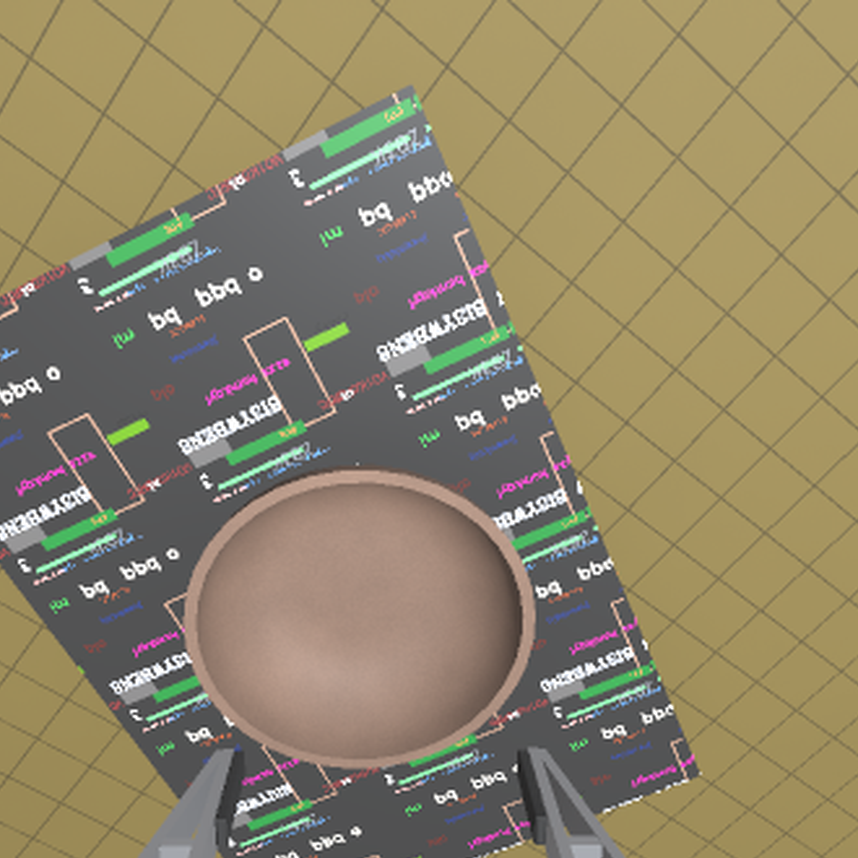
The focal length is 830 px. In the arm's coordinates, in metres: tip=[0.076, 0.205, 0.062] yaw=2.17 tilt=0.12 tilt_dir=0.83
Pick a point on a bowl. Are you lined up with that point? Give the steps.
Bowl: at (360, 617)
Where the gripper would land: (374, 581)
Gap right in the image ≈ -0.004 m
Gap up in the image ≈ -0.012 m
Image right, in the arm's axes = (cos(yaw), sin(yaw)) = (cos(2.17), sin(2.17)) = (-0.564, 0.826)
Image up, in the arm's axes = (-sin(yaw), cos(yaw)) = (-0.826, -0.564)
Move = gap right * image right + gap up * image up = -0.004 * (-0.564, 0.826) + (-0.012) * (-0.826, -0.564) = (0.012, 0.003) m
Target = tip + move = (0.076, 0.205) + (0.012, 0.003) = (0.088, 0.208) m
Distance to move = sqrt(0.012^2 + 0.003^2) = 0.012 m
Lined up (within 0.02 m)? 0.012 < 0.02, so yes
